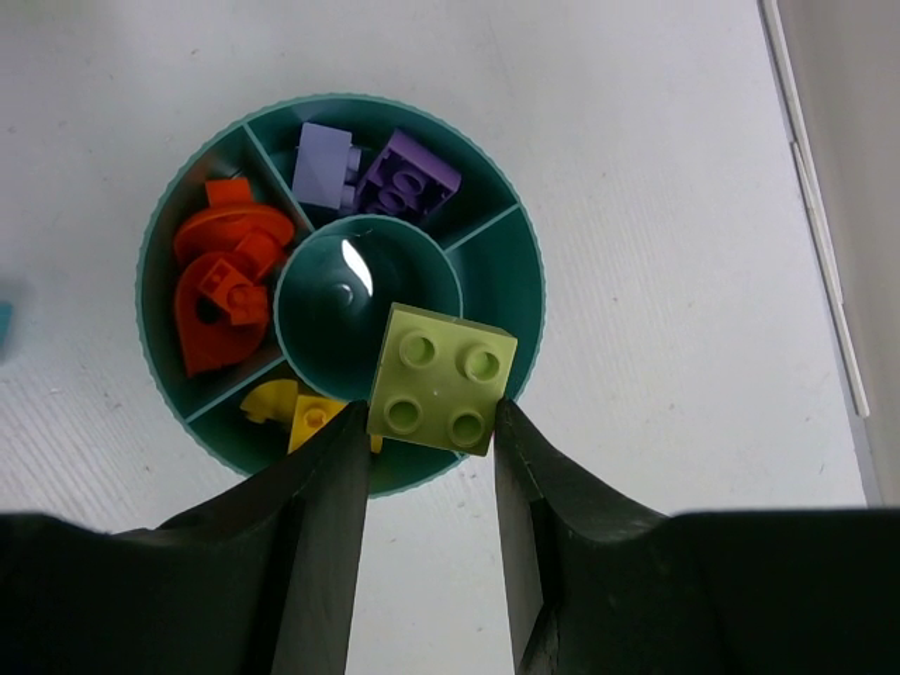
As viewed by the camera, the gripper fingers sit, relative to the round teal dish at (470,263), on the left.
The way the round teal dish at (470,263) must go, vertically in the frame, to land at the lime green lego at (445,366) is down.
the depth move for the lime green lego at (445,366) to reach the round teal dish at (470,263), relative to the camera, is farther
